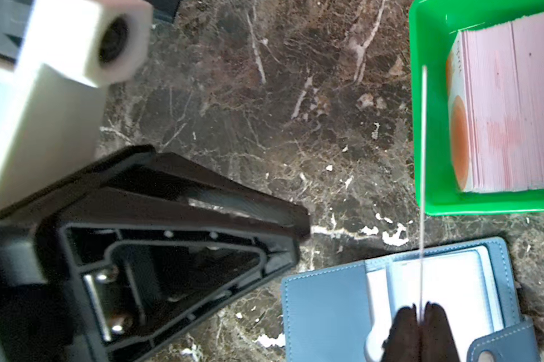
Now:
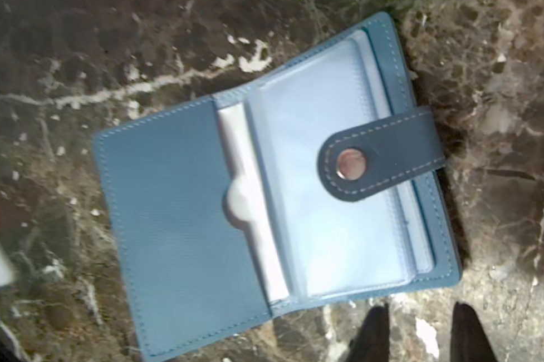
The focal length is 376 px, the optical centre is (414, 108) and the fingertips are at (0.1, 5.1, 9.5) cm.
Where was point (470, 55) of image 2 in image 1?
out of view
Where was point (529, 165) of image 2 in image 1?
out of view
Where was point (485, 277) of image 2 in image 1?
out of view
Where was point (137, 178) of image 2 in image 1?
[310, 317]
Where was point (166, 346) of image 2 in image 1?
out of view
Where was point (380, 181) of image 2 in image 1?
out of view
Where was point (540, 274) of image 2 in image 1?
out of view
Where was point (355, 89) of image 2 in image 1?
[478, 293]
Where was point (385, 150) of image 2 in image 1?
[506, 354]
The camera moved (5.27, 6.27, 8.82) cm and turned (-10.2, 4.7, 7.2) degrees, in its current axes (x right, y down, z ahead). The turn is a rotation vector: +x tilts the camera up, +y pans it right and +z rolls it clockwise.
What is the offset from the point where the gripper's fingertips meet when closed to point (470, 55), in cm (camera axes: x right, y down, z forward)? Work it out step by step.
In image 1: out of view, so can't triangulate
Depth by eye ≈ 14.6 cm
Right of the camera ≈ 2.2 cm
Down from the camera ≈ -1.9 cm
Offset = (right, down, depth) - fingertips = (2.2, -1.9, 14.6) - (0.1, 5.1, 9.5) = (2.1, -7.0, 5.1) cm
Would closing now pinch that exact spot? no
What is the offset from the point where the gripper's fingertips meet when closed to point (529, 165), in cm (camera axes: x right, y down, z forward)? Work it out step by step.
In image 1: out of view, so can't triangulate
Depth by eye ≈ 13.8 cm
Right of the camera = (x - centre x) * depth / focal length = (529 - 414) * 13.8 / 376 = 4.2 cm
Down from the camera = (y - centre y) * depth / focal length = (165 - 108) * 13.8 / 376 = 2.1 cm
Offset = (right, down, depth) - fingertips = (4.2, 2.1, 13.8) - (0.1, 5.1, 9.5) = (4.1, -3.0, 4.3) cm
Would closing now pinch that exact spot? no
